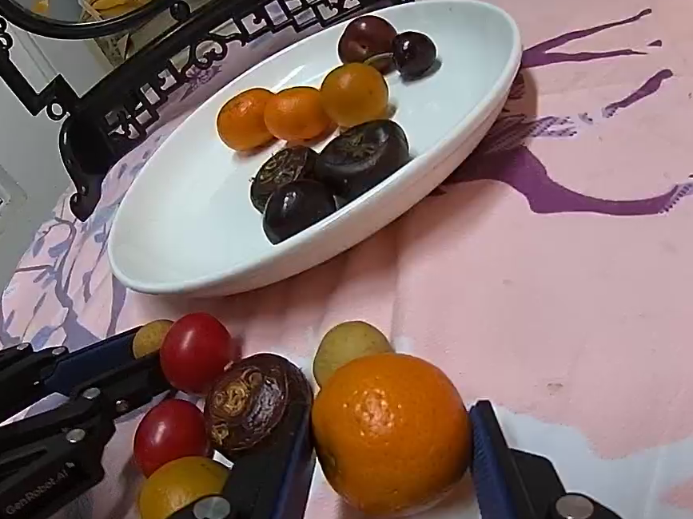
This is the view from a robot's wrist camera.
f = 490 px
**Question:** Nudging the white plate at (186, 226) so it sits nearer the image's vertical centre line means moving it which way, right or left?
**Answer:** Right.

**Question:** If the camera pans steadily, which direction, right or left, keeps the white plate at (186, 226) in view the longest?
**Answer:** Left.

